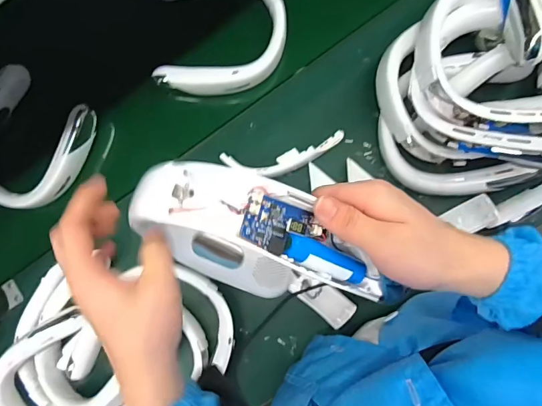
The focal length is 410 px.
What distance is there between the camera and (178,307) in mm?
265

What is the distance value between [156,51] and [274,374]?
2.156 feet

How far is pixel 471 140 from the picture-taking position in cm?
50.9

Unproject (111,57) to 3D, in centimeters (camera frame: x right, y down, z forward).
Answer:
(-30.6, -27.6, 79.0)

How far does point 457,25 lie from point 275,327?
0.481 meters

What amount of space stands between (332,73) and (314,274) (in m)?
0.462

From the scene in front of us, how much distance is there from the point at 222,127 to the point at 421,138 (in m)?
0.292

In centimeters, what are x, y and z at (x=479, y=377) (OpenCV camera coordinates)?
(14.6, 12.3, 28.1)

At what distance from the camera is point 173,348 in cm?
26.2

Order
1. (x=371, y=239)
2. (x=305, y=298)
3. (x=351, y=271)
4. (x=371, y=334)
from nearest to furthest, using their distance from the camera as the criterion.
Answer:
(x=371, y=239) → (x=351, y=271) → (x=371, y=334) → (x=305, y=298)

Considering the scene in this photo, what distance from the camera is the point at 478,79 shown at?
55.0cm

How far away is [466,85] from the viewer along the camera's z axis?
556mm

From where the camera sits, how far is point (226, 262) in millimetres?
410

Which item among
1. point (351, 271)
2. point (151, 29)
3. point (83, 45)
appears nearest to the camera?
point (351, 271)

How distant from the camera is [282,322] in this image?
0.614 meters

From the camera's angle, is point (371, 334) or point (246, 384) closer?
point (371, 334)

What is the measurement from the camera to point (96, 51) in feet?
2.520

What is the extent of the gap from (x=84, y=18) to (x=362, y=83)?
1.630ft

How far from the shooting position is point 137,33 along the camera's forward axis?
81.0cm

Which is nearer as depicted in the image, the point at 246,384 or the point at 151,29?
the point at 246,384

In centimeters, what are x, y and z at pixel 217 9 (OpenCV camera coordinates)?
(-8.7, -30.7, 67.7)

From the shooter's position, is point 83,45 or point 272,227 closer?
point 272,227

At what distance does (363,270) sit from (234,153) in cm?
38.7
